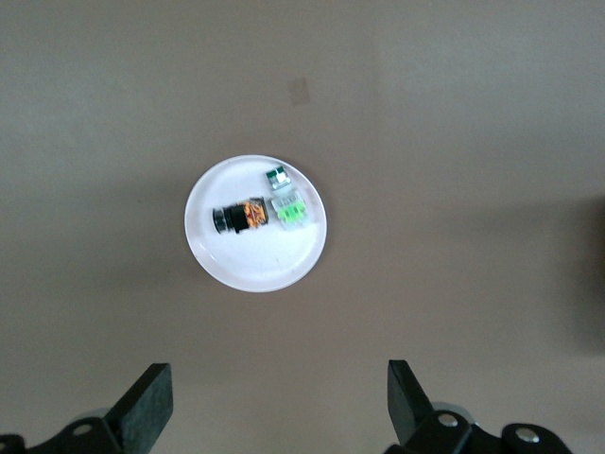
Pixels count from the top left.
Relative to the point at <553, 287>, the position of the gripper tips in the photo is lower.
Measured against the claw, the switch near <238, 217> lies left.
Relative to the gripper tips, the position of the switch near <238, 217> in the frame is higher.
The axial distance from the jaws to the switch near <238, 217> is 30 cm.
